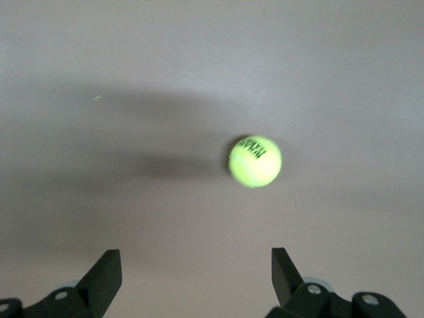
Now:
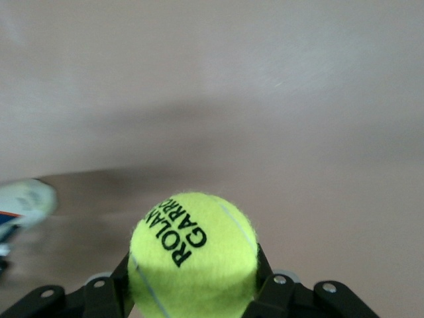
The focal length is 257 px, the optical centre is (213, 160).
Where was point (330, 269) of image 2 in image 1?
[125, 302]
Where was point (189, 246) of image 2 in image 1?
moved
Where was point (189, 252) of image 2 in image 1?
moved
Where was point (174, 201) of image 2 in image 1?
moved
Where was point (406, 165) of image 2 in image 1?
[211, 215]
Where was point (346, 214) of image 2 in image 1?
[148, 250]
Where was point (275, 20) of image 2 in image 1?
[101, 32]
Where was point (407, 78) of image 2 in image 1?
[222, 130]
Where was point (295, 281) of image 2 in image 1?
on the gripper
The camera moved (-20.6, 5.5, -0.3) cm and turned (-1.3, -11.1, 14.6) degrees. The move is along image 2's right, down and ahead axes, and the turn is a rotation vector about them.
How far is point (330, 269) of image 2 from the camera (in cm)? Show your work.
Match in image 1: (125, 302)
Lens distortion: small
With the camera's turn undone = (125, 302) rotated by (1.3, 11.1, -14.6) degrees = (214, 301)
Shift in x = 214 - 330 = -116 px
Pixels from centre = 214 - 213 = 1 px
Depth = (focal length * move right - pixels from centre * move ahead) / shift = (257 * (-20.6) - 1 * (-0.3)) / (-116) = (-5294.2 - (-0.3)) / (-116) = -5293.9 / (-116) = 45.6 cm
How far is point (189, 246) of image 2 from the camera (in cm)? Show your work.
Match in image 1: it moved, so can't triangulate
Depth by eye ~ 10.4 cm
